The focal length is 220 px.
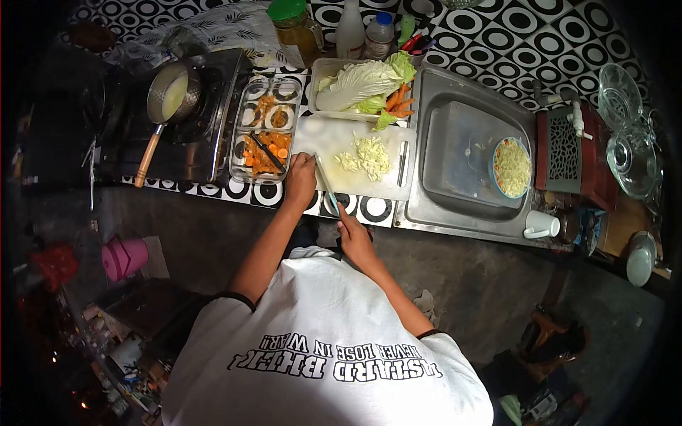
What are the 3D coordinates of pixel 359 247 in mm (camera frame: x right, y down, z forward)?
(38, 74, 486)

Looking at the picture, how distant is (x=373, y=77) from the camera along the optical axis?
1.185ft

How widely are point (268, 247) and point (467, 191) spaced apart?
21.28 inches

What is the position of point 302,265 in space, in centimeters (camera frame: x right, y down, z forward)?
(-8.3, 10.7, 44.0)

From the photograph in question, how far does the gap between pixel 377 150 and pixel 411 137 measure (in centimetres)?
10.7

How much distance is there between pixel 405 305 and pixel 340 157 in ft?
1.29

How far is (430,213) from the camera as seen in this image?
589 millimetres

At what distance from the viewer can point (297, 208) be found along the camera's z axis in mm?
480

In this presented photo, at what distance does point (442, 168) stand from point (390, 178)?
0.15 m

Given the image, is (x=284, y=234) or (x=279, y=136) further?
(x=279, y=136)

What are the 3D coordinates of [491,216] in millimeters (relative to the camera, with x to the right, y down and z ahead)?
(538, 10, 656)

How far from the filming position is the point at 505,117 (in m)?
0.54

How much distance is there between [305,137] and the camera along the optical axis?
56.3cm

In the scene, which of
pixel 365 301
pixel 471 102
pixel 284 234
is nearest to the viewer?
pixel 365 301

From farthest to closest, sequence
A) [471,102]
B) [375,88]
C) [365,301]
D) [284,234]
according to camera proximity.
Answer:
[471,102] > [284,234] > [375,88] > [365,301]

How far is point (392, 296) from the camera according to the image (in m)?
0.45

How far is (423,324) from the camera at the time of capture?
0.41 m

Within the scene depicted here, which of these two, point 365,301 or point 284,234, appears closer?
point 365,301

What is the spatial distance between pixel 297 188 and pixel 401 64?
1.218ft

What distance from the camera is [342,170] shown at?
56.0 centimetres

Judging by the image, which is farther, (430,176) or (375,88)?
(430,176)

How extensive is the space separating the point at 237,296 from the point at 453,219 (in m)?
0.59

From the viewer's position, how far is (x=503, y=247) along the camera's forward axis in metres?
1.45
